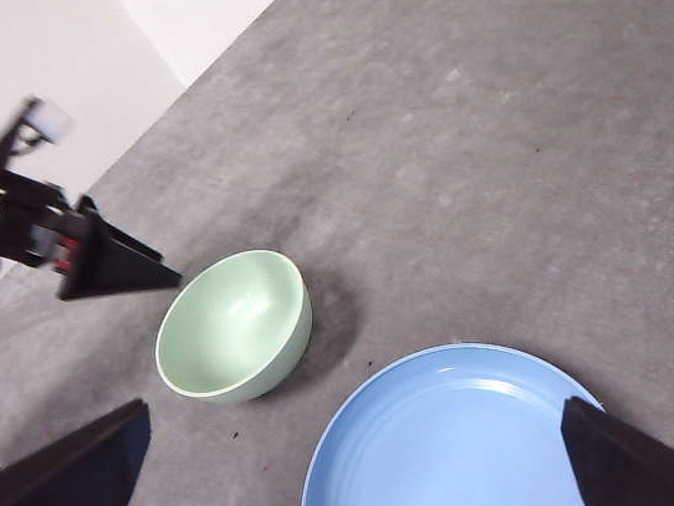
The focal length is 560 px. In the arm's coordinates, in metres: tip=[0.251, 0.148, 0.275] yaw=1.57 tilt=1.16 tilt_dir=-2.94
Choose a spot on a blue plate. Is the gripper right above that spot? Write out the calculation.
Blue plate: at (440, 481)
Going straight down, the gripper lands: below the picture
Error right in the picture: about -0.050 m
Error up in the picture: about 0.087 m
Picture right, in the arm's axes = (cos(yaw), sin(yaw)) = (cos(1.57), sin(1.57)) = (0.001, 1.000)
Picture up, in the arm's axes = (-sin(yaw), cos(yaw)) = (-1.000, 0.001)
Move = error right * picture right + error up * picture up = -0.050 * (0.001, 1.000) + 0.087 * (-1.000, 0.001) = (-0.087, -0.050) m
New position = tip + move = (0.251, 0.148) + (-0.087, -0.050) = (0.164, 0.098) m
Distance to move = sqrt((-0.087)^2 + (-0.050)^2) = 0.100 m
Lined up (within 0.02 m)? 0.100 >= 0.02, so no
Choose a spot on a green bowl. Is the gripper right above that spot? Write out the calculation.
Green bowl: at (234, 336)
Going straight down, the gripper lands: below the picture
Error right in the picture: about -0.226 m
Error up in the picture: about 0.248 m
Picture right, in the arm's axes = (cos(yaw), sin(yaw)) = (cos(1.57), sin(1.57)) = (0.001, 1.000)
Picture up, in the arm's axes = (-sin(yaw), cos(yaw)) = (-1.000, 0.001)
Move = error right * picture right + error up * picture up = -0.226 * (0.001, 1.000) + 0.248 * (-1.000, 0.001) = (-0.248, -0.226) m
New position = tip + move = (0.251, 0.148) + (-0.248, -0.226) = (0.003, -0.078) m
Distance to move = sqrt((-0.248)^2 + (-0.226)^2) = 0.336 m
Lined up (within 0.02 m)? 0.336 >= 0.02, so no
